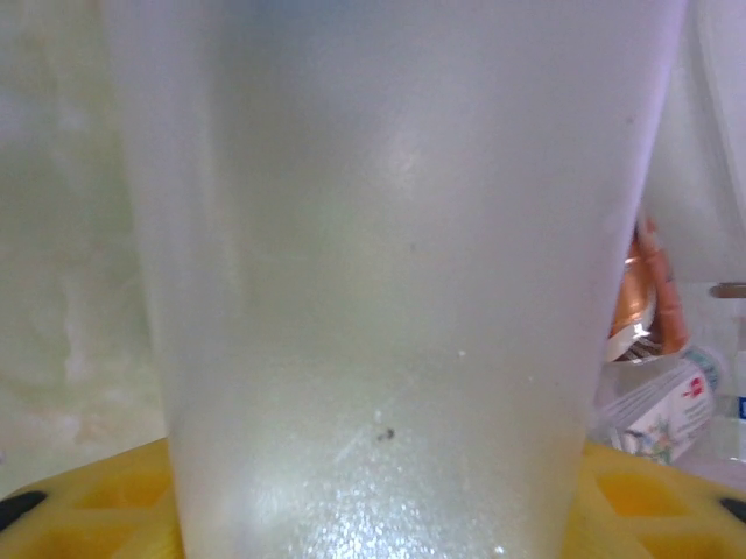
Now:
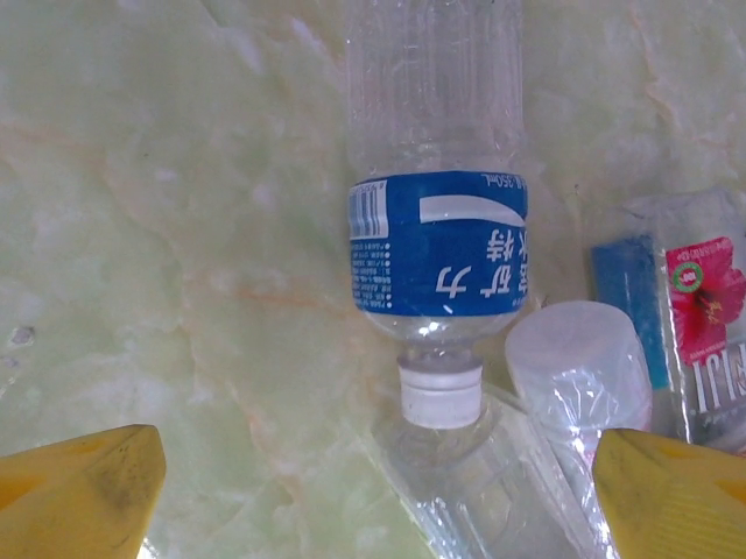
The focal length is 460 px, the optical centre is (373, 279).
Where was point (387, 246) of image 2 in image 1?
out of view
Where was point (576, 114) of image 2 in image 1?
out of view
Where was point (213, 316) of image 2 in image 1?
[69, 25]
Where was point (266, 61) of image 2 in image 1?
out of view
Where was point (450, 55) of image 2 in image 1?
out of view
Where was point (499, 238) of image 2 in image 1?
out of view
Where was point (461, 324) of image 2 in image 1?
out of view
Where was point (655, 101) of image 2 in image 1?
out of view
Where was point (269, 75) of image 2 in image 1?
out of view
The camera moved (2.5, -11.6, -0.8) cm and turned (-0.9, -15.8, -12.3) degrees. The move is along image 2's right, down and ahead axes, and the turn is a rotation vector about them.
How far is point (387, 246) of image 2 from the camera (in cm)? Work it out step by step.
Match in image 1: out of view, so can't triangulate
Estimated depth ≈ 14.7 cm
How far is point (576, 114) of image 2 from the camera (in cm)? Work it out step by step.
Match in image 1: out of view, so can't triangulate
Estimated depth ≈ 22.7 cm
